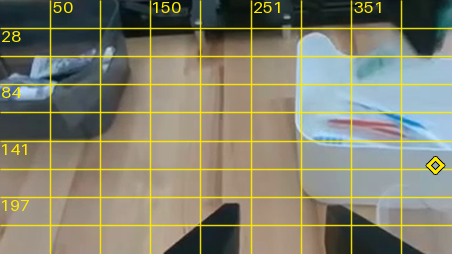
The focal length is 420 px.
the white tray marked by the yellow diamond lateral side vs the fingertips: right
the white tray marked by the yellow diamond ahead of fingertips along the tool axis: 17.7 cm
